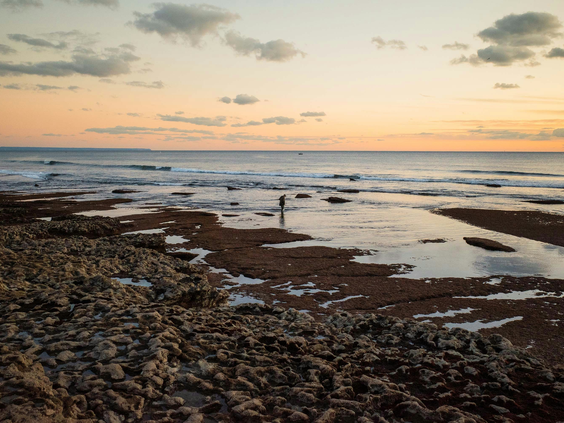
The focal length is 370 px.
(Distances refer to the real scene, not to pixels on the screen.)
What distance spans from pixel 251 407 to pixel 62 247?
10.1 m

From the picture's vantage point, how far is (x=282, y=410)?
14.3 ft

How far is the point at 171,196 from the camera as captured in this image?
111 ft

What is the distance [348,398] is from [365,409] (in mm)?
273

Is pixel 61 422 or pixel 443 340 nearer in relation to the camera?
pixel 61 422

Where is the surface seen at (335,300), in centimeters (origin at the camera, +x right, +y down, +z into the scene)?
(135, 224, 938)

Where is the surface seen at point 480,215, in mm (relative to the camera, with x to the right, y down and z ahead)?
(12689, 255, 23556)

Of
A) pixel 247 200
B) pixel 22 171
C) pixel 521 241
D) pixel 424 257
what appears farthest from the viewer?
pixel 22 171

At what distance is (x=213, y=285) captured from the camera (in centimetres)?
1034

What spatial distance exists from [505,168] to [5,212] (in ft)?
277

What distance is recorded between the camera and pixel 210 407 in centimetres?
436

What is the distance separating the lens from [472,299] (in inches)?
370

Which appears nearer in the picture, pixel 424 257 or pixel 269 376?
pixel 269 376

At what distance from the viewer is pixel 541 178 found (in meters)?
55.0

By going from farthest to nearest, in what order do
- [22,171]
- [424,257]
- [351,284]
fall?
[22,171] > [424,257] > [351,284]

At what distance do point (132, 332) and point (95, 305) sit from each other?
1.46 m

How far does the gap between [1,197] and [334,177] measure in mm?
44378

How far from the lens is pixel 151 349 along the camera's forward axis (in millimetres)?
5424

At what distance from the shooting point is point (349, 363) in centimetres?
553

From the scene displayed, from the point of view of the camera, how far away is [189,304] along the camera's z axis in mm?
8558

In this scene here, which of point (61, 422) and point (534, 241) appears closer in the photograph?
point (61, 422)

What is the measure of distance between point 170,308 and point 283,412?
143 inches

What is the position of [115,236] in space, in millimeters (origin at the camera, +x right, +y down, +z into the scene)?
(-6474, 982, 14706)
